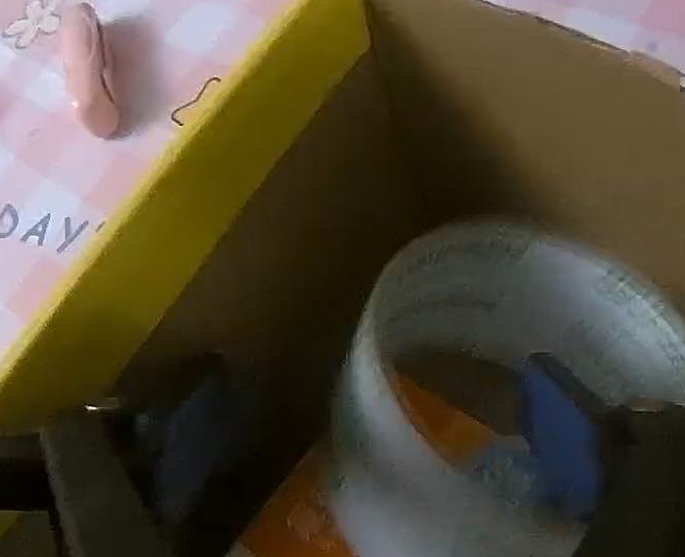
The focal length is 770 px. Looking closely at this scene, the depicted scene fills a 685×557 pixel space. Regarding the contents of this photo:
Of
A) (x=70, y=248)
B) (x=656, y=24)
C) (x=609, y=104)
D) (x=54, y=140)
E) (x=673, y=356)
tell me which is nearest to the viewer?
(x=609, y=104)

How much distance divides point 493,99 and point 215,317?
73 millimetres

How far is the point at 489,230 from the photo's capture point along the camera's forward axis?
0.562ft

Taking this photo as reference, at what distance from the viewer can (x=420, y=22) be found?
148mm

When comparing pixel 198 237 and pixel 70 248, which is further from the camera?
pixel 70 248

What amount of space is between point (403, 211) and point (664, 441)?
0.395ft

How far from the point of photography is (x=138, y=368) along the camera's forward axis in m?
0.148

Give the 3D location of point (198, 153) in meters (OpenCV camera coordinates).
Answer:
(-0.027, -0.023, 0.140)

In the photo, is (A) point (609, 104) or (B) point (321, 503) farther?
(B) point (321, 503)

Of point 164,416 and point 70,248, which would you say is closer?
point 164,416

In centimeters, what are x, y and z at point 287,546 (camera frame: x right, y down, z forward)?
(-1.3, 6.4, 17.7)

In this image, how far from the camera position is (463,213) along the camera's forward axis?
19.4 centimetres

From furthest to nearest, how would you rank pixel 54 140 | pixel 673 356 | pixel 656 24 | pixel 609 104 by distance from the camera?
1. pixel 54 140
2. pixel 656 24
3. pixel 673 356
4. pixel 609 104

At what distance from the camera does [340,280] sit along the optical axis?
0.623ft

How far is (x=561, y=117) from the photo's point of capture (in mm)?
145

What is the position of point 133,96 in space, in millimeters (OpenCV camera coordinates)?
(-90, -77, 320)

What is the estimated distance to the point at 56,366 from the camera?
13.2 centimetres

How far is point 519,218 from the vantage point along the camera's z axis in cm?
17.5

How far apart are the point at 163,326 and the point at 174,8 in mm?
235

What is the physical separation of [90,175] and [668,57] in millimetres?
231

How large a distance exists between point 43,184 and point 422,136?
0.197m

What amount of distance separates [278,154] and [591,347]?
0.082 metres

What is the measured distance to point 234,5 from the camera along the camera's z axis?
32.9 centimetres
